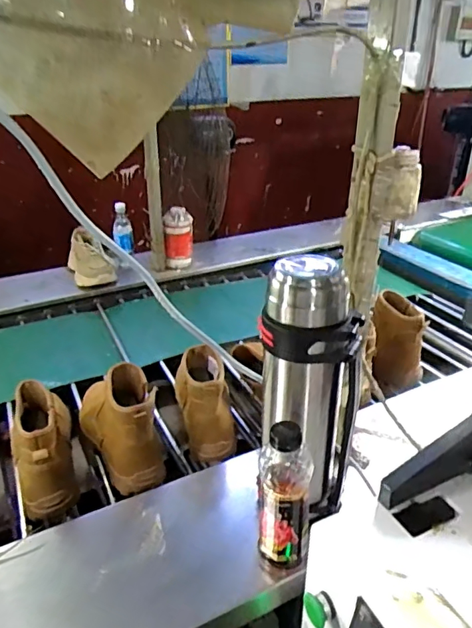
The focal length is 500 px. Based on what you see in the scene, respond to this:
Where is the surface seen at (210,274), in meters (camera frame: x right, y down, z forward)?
(-0.083, -0.129, 1.612)

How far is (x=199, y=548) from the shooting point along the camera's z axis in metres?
0.694

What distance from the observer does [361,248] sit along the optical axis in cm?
71.7

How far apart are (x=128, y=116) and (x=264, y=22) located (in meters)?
0.177

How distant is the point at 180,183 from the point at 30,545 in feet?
4.545

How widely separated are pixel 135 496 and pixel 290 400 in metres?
0.318

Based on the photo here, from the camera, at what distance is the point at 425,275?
1.659 m

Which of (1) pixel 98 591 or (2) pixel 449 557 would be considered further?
(1) pixel 98 591

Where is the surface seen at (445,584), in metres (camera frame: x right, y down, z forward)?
(0.216, 0.279, 0.511)

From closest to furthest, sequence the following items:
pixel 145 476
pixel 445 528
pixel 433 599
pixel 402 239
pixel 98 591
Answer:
pixel 433 599 → pixel 445 528 → pixel 98 591 → pixel 145 476 → pixel 402 239

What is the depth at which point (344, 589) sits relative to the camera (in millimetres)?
536

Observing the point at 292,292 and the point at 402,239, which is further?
the point at 402,239

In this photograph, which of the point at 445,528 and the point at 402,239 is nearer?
the point at 445,528

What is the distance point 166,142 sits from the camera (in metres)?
1.810

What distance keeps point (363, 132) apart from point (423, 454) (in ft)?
1.390

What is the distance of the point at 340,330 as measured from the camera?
2.024 feet

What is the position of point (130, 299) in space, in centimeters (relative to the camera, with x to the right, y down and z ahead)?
(-30.7, -4.4, 144.6)

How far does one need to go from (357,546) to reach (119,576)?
1.086ft

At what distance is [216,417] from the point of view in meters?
0.861

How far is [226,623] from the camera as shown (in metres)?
0.646

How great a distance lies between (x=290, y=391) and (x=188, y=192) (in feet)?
4.395

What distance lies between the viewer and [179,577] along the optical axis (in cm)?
66.2

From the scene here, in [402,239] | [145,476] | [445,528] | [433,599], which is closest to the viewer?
[433,599]
